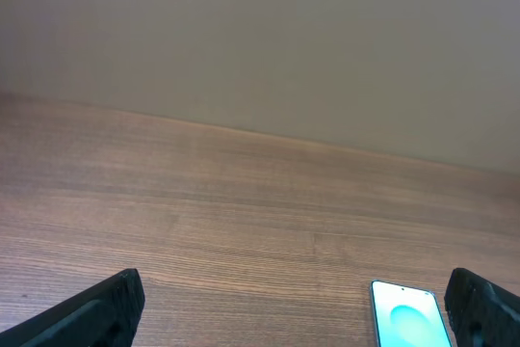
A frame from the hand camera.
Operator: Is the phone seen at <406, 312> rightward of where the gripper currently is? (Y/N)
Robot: Y
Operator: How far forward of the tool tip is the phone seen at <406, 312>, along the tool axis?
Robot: Roughly 15cm.
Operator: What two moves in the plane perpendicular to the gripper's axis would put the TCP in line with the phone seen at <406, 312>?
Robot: 11cm to the right; 19cm down.
